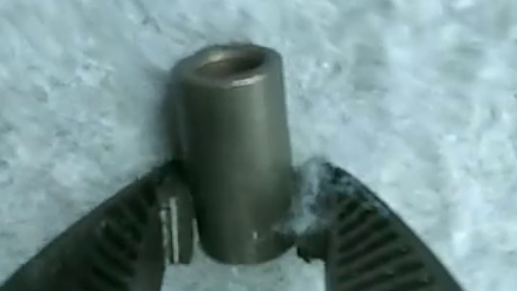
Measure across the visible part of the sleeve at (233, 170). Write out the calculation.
Actual span: about 3.8 cm
Edges: (220, 44), (243, 262)
Span in pixels = sqrt((243 - 220)^2 + (262 - 44)^2) = 219 px
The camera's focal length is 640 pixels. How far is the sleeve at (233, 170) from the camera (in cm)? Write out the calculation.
Depth = focal length * actual span / span in pixels = 640 * 3.8 / 219 = 11.1 cm
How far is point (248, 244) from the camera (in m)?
0.11
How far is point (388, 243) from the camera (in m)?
0.10
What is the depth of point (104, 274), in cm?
9.3
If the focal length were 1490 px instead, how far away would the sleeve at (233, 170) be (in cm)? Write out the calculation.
Depth = focal length * actual span / span in pixels = 1490 * 3.8 / 219 = 25.9 cm
